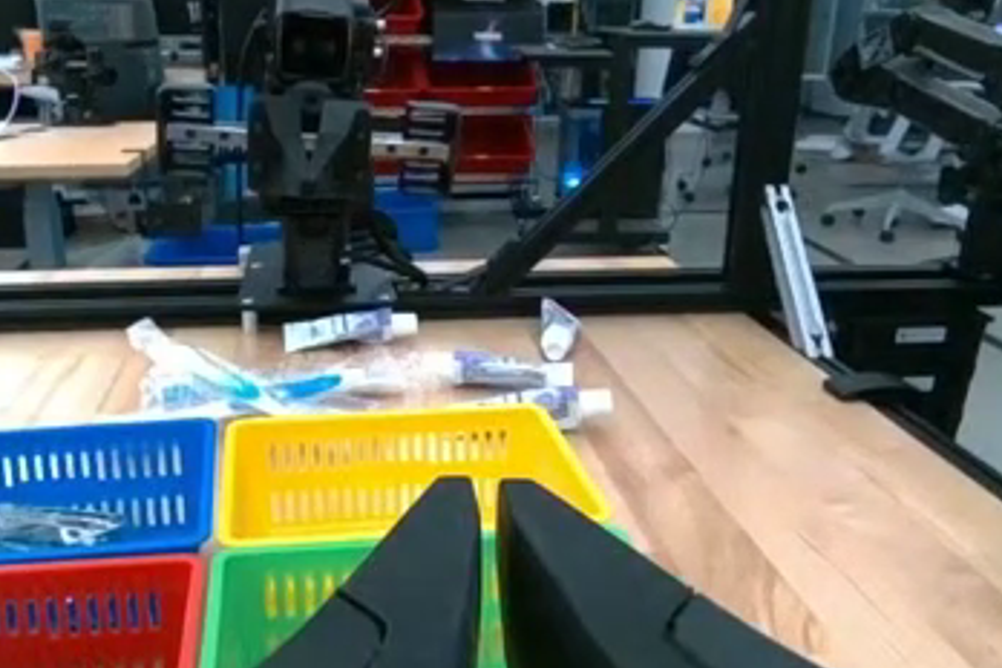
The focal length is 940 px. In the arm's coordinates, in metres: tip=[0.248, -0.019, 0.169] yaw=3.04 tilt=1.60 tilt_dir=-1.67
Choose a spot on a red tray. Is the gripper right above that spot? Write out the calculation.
Red tray: pixel (56, 632)
Going straight down, the gripper lands: below the picture
Error right in the picture ≈ -0.131 m
Error up in the picture ≈ 0.183 m
Picture right, in the arm's axes = (cos(yaw), sin(yaw)) = (cos(3.04), sin(3.04)) = (-0.995, 0.101)
Picture up, in the arm's axes = (-sin(yaw), cos(yaw)) = (-0.101, -0.995)
Move = error right × picture right + error up × picture up = -0.131 × (-0.995, 0.101) + 0.183 × (-0.101, -0.995) = (0.112, -0.195) m
Target = tip + move = (0.248, -0.019) + (0.112, -0.195) = (0.360, -0.214) m
Length of the move = √(0.112² + (-0.195)²) = 0.225 m
Lined up (within 0.02 m)? 0.225 ≥ 0.02, so no
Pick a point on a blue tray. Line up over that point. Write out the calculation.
Blue tray: pixel (131, 470)
Going straight down, the gripper lands: below the picture
Error right in the picture ≈ -0.138 m
Error up in the picture ≈ 0.301 m
Picture right, in the arm's axes = (cos(yaw), sin(yaw)) = (cos(3.04), sin(3.04)) = (-0.995, 0.101)
Picture up, in the arm's axes = (-sin(yaw), cos(yaw)) = (-0.101, -0.995)
Move = error right × picture right + error up × picture up = -0.138 × (-0.995, 0.101) + 0.301 × (-0.101, -0.995) = (0.107, -0.313) m
Target = tip + move = (0.248, -0.019) + (0.107, -0.313) = (0.355, -0.332) m
Length of the move = √(0.107² + (-0.313)²) = 0.331 m
Already lined up (within 0.02 m)? 0.331 ≥ 0.02, so no
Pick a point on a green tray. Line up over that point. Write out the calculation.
Green tray: pixel (272, 583)
Going straight down, the gripper lands: below the picture
Error right in the picture ≈ -0.057 m
Error up in the picture ≈ 0.195 m
Picture right, in the arm's axes = (cos(yaw), sin(yaw)) = (cos(3.04), sin(3.04)) = (-0.995, 0.101)
Picture up, in the arm's axes = (-sin(yaw), cos(yaw)) = (-0.101, -0.995)
Move = error right × picture right + error up × picture up = -0.057 × (-0.995, 0.101) + 0.195 × (-0.101, -0.995) = (0.037, -0.200) m
Target = tip + move = (0.248, -0.019) + (0.037, -0.200) = (0.285, -0.219) m
Length of the move = √(0.037² + (-0.200)²) = 0.203 m
Already lined up (within 0.02 m)? 0.203 ≥ 0.02, so no
